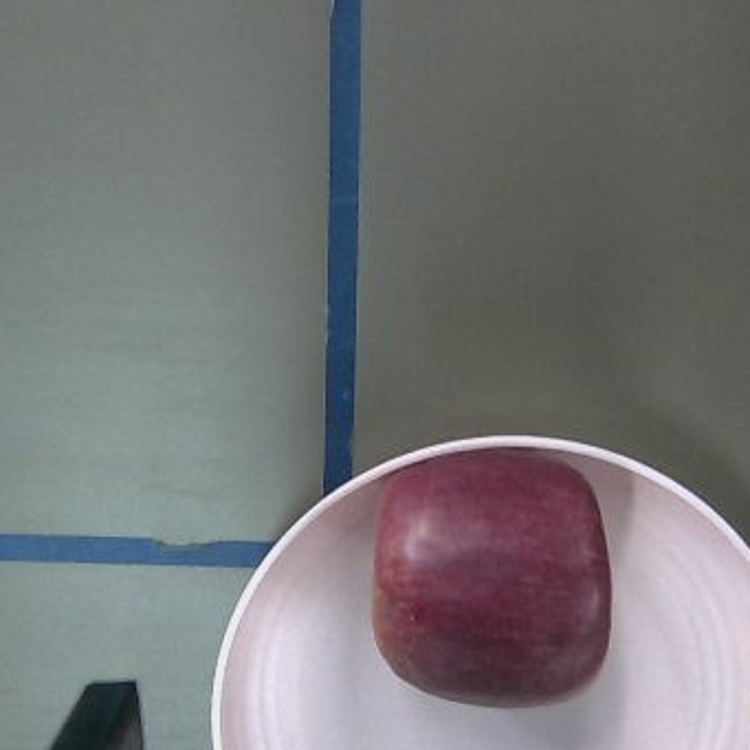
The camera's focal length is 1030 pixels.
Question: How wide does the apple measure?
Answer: Approx. 64 mm

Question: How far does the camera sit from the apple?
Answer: Approx. 277 mm

